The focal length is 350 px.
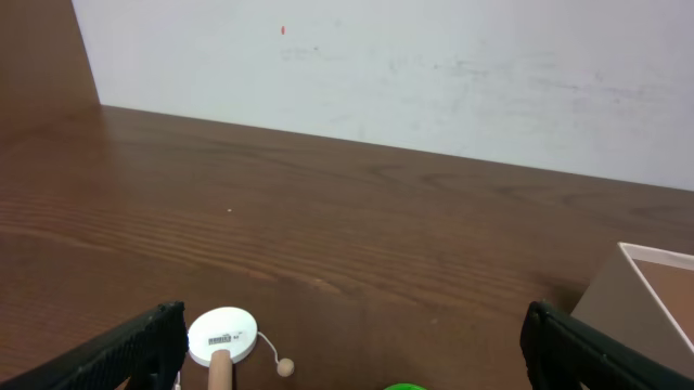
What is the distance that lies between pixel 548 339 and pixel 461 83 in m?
0.519

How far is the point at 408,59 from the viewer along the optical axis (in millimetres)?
537

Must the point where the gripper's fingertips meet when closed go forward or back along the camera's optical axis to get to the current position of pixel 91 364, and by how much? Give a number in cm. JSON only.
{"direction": "back", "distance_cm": 3.1}

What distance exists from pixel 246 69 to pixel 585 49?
1.682 ft

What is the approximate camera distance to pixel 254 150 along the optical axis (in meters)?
0.554

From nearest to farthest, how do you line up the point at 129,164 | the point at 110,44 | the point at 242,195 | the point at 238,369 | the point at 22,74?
the point at 238,369
the point at 242,195
the point at 129,164
the point at 22,74
the point at 110,44

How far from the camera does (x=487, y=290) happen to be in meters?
0.342

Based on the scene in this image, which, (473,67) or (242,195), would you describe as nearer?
(242,195)

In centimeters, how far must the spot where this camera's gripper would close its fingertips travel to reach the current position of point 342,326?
20.8

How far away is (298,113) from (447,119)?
0.249 metres

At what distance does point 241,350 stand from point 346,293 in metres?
0.105

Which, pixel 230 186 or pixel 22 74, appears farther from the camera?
pixel 22 74

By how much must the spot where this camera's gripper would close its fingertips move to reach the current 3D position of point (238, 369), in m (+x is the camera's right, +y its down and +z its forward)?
(-0.079, 0.091, 0.154)

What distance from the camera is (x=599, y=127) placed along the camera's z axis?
0.549m

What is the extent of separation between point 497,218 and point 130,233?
0.426m

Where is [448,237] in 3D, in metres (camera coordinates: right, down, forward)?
(0.114, 0.049, 0.409)

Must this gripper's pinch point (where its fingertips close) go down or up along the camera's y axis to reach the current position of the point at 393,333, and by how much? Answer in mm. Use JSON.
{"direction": "down", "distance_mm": 80}

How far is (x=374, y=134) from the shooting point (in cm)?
60.5

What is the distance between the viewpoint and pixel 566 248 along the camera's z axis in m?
0.415

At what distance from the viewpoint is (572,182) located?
56.7 cm

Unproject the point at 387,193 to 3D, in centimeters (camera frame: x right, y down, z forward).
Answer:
(5.1, -0.3, 47.9)

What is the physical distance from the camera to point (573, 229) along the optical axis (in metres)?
0.453

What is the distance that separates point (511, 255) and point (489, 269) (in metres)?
0.043

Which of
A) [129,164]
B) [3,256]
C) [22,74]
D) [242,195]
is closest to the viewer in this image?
[3,256]

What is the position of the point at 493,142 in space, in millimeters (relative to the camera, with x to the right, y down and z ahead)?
(239, -88, 584)

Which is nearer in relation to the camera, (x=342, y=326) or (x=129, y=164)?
(x=342, y=326)

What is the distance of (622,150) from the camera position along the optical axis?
0.562m
